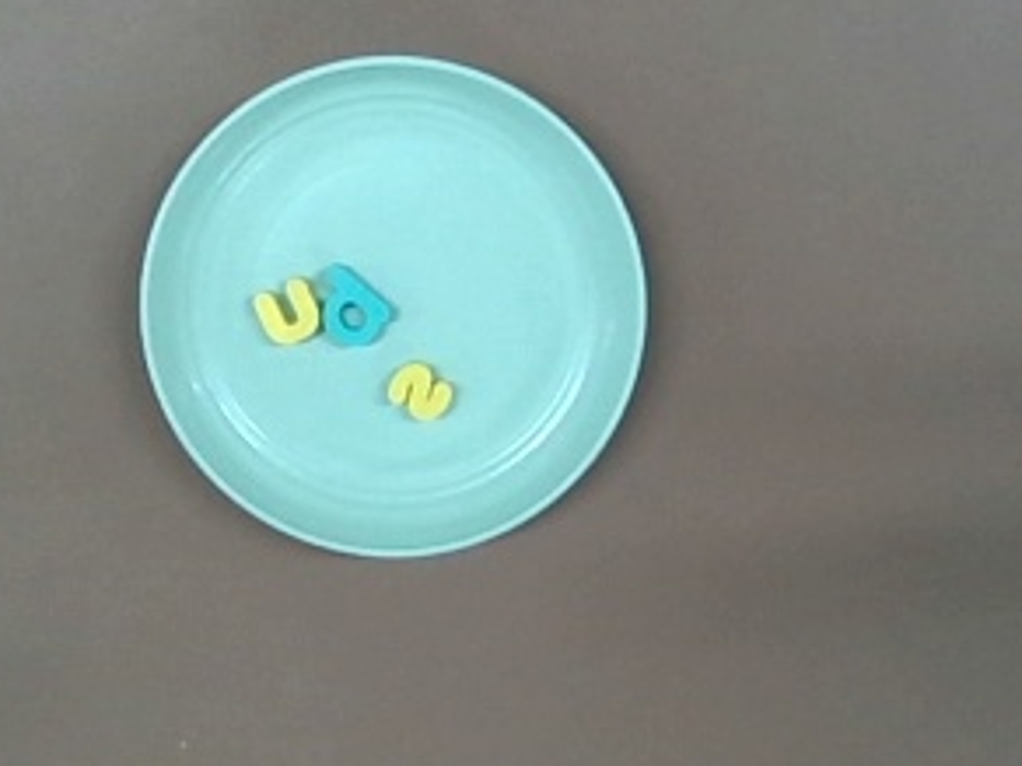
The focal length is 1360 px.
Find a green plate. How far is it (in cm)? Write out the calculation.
Pixel: (225, 470)
Edges: (141, 307), (649, 307)
Size in pixels = 649 - 141 = 508 px
True size ≈ 19.9 cm
Depth = focal length × true size / size in pixels = 1360 × 19.9 / 508 = 53.3 cm
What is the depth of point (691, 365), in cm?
56.0
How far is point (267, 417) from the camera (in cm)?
55.7
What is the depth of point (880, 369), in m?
0.560
